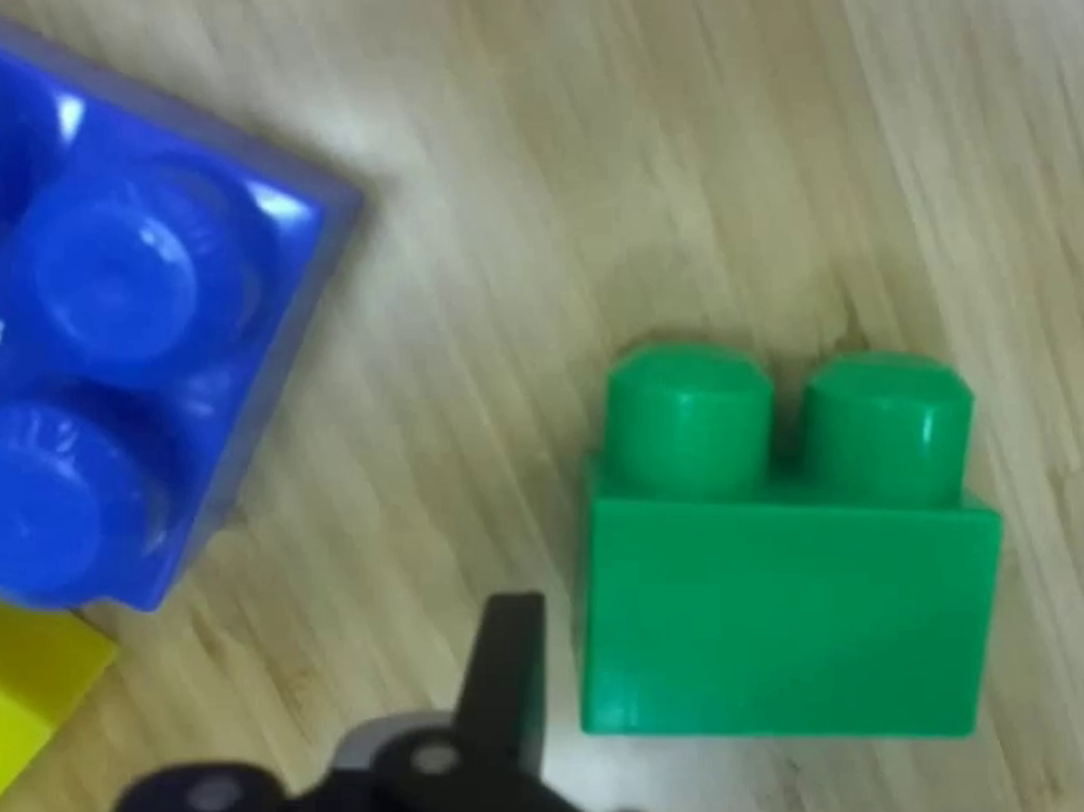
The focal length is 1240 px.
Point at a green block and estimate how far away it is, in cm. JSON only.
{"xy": [788, 610], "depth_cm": 18.5}
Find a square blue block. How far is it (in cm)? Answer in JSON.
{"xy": [7, 290], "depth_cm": 15.2}
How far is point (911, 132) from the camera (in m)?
0.198
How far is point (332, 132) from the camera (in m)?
0.190
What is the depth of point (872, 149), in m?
0.199
